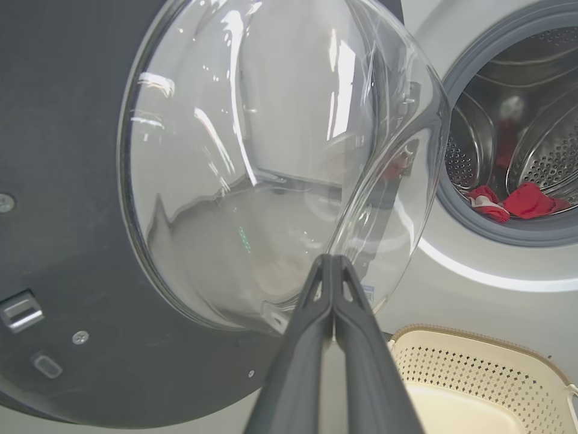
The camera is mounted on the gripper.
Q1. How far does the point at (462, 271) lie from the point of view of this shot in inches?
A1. 17.9 inches

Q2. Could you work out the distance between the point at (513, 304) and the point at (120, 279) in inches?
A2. 21.2 inches

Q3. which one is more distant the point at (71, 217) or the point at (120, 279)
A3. The point at (120, 279)

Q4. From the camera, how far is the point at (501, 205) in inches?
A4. 17.4 inches

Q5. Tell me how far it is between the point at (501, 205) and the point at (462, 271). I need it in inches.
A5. 5.0 inches

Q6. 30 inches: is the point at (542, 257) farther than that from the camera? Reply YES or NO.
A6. NO

